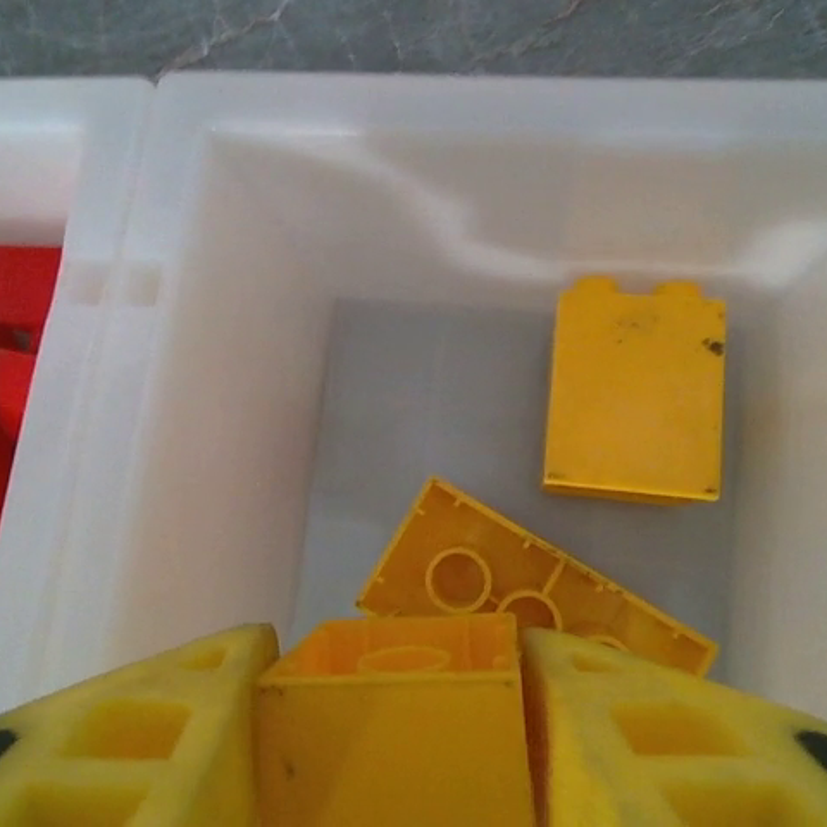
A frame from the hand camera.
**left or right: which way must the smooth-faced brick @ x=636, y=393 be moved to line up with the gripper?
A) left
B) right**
A

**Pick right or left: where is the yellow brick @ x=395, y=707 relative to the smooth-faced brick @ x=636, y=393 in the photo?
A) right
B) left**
B

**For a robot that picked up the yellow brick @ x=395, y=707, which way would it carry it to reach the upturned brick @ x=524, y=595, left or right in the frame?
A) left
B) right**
B

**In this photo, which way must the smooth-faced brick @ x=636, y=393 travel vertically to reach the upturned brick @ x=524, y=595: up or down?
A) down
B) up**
A

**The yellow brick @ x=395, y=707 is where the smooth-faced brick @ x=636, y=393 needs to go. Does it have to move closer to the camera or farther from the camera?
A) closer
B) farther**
A

